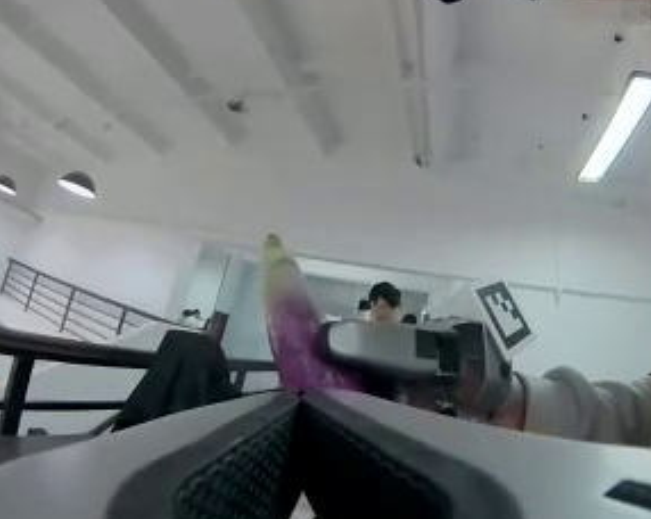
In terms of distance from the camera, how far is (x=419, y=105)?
2.83m

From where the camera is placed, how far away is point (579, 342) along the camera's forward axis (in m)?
2.95

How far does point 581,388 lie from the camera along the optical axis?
0.855ft

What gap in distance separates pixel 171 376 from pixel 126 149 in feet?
18.32

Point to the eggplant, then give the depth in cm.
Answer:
(292, 324), 22.6 cm

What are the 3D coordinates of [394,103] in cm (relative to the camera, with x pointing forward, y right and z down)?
(325.2, 72.4, -157.6)

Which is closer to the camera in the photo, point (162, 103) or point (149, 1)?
point (149, 1)

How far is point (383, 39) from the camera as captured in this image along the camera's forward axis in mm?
2527

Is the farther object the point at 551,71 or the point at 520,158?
the point at 520,158

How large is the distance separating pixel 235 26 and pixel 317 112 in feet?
4.27

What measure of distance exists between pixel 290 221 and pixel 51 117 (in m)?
4.22

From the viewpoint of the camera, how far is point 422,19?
1.96m

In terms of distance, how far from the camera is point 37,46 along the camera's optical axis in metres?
2.83

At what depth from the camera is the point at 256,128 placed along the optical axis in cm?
441.5

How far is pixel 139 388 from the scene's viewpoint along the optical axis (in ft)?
3.34

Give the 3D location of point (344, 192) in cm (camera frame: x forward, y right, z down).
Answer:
(433.5, 25.2, -85.8)

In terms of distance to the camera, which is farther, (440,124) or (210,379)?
(440,124)

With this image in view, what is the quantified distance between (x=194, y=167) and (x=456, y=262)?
420.2 cm
